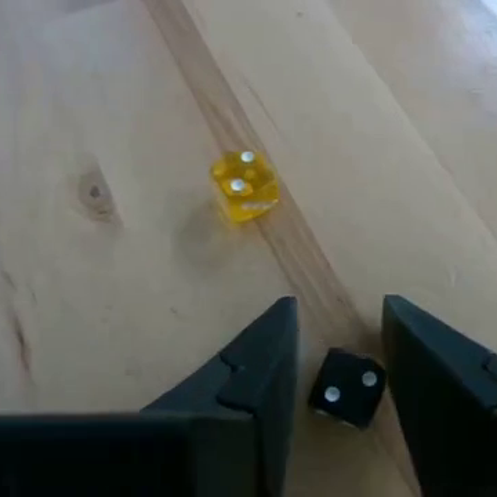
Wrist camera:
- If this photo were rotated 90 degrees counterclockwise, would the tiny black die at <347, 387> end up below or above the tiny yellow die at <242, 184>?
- Above
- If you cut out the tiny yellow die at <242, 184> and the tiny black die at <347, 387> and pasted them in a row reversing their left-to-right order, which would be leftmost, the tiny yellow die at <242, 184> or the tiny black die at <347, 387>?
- The tiny black die
